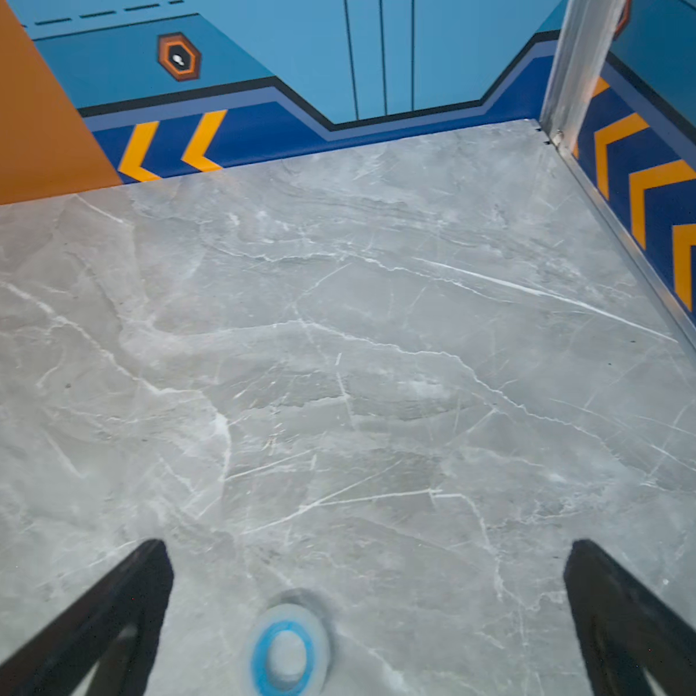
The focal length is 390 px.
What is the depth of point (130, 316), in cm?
37.9
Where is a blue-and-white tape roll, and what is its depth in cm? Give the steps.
Pixel: (287, 619)
Edges: (246, 649), (329, 649)
Size in pixels = 329 − 246 = 83 px
True size ≈ 5.1 cm
Distance from the camera = focal length × true size ÷ size in pixels = 390 × 5.1 ÷ 83 = 24.0 cm
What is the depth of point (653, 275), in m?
0.415
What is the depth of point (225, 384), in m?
0.331
